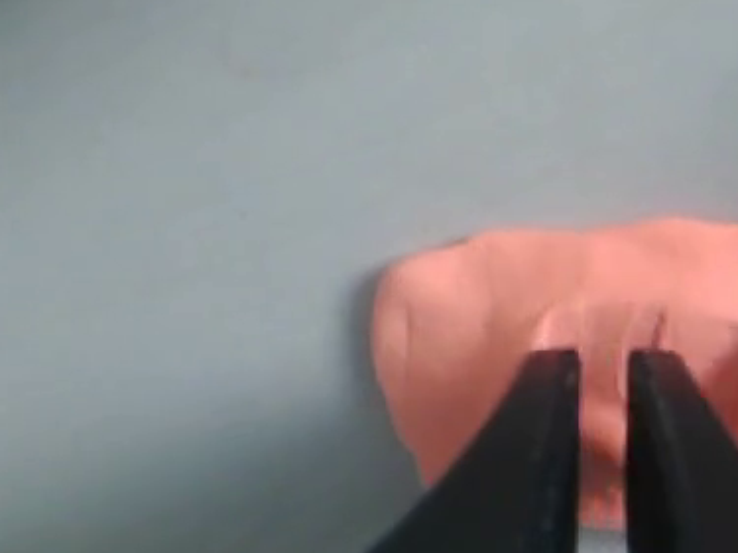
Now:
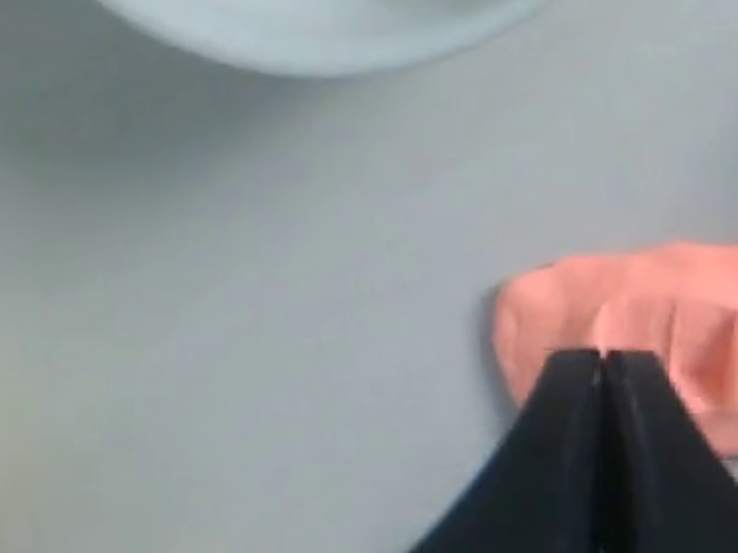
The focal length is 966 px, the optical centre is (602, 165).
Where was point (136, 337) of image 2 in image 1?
out of view
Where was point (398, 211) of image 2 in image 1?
[217, 143]
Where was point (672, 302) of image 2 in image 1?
[659, 309]
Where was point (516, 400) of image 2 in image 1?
[407, 440]
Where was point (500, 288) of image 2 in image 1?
[383, 273]
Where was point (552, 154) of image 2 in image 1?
[473, 62]
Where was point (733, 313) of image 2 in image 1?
out of view
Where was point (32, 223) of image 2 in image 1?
out of view
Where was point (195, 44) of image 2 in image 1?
out of view
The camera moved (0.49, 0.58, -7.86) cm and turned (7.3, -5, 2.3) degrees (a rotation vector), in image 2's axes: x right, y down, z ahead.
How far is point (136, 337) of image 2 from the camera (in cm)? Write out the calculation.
Match in image 1: out of view, so can't triangulate
Depth ≈ 21.8 cm
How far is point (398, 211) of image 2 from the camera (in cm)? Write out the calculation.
Match in image 1: (217, 143)
Lens distortion: small
Corrected for the turn = (217, 143) rotated by (-7.3, 5, -2.3) degrees = (312, 279)
Disparity in x = 312 - 398 = -86 px
Pixels from centre = 312 - 602 = -290 px
Depth = (focal length * move right - pixels from centre * move ahead) / disparity = (966 * 0.49 - (-290) * (-7.86)) / (-86) = (473.34 - 2279.4) / (-86) = -1806.06 / (-86) = 21.0 cm
